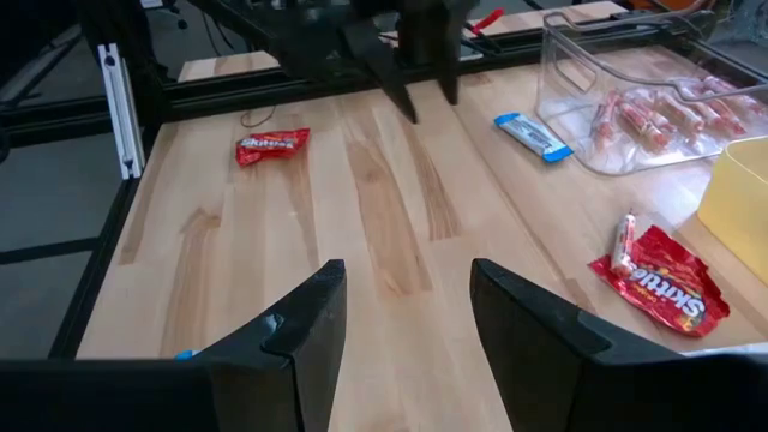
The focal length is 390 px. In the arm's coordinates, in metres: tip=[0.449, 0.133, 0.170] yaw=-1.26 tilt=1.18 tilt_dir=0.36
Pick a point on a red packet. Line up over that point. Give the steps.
Red packet: at (667, 287)
Going straight down, the gripper lands: below the picture
Offset right in the picture ≈ 0.181 m
Offset up in the picture ≈ 0.103 m
Picture right, in the arm's axes = (cos(yaw), sin(yaw)) = (cos(-1.26), sin(-1.26)) = (0.306, -0.952)
Picture up, in the arm's axes = (-sin(yaw), cos(yaw)) = (0.952, 0.306)
Move = offset right × picture right + offset up × picture up = 0.181 × (0.306, -0.952) + 0.103 × (0.952, 0.306) = (0.153, -0.141) m
New position = tip + move = (0.449, 0.133) + (0.153, -0.141) = (0.602, -0.008) m
Length of the move = √(0.153² + (-0.141)²) = 0.208 m
Lined up already (within 0.02 m)? 0.208 ≥ 0.02, so no
